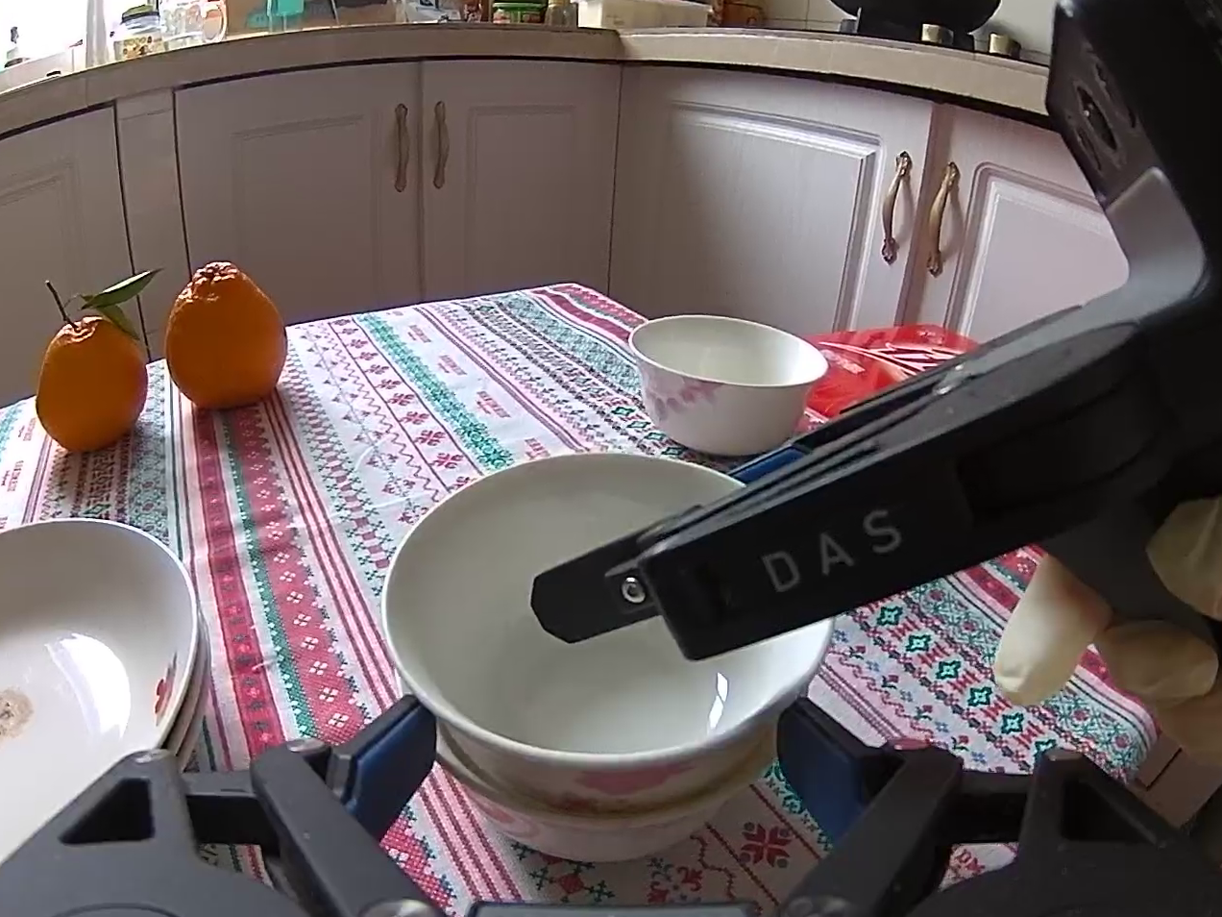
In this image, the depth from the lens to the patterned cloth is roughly 33.0cm.
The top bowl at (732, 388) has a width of 8.7cm.
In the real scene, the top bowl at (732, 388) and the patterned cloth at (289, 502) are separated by 22.6cm, point to point.
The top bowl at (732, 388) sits 34.3cm from the camera.
